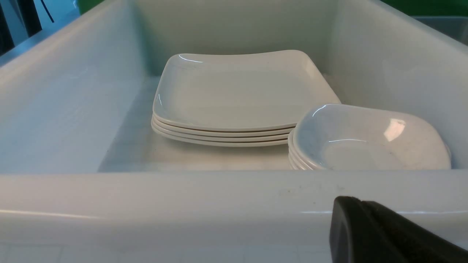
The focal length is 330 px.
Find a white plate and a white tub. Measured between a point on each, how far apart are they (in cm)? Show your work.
White plate: at (251, 92), depth ≈ 47.8 cm
White tub: at (173, 214), depth ≈ 13.0 cm
Difference across the image ≈ 10.5 cm
Depth difference = 47.8 − 13.0 = 34.8 cm
Distance = √(difference across the image² + depth difference²) = √(10.5² + 34.8²) = 36.3 cm
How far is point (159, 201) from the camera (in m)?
0.136
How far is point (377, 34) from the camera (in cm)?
41.2
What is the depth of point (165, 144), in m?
0.420
